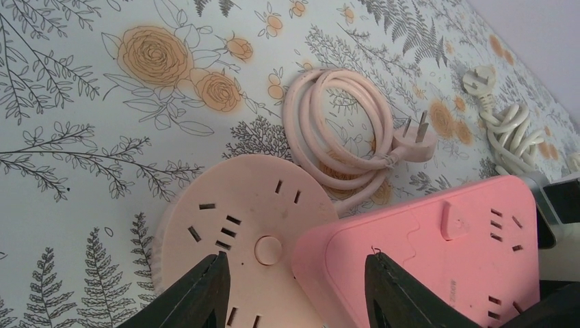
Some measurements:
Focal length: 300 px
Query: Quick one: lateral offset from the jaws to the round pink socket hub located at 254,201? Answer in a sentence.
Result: I'd say 20mm left.
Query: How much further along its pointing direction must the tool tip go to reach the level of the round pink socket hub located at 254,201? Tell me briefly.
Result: Still 49mm.
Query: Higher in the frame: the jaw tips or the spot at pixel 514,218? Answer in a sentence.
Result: In the frame, the spot at pixel 514,218 appears higher than the jaw tips.
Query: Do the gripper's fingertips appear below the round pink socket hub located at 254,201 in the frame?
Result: Yes.
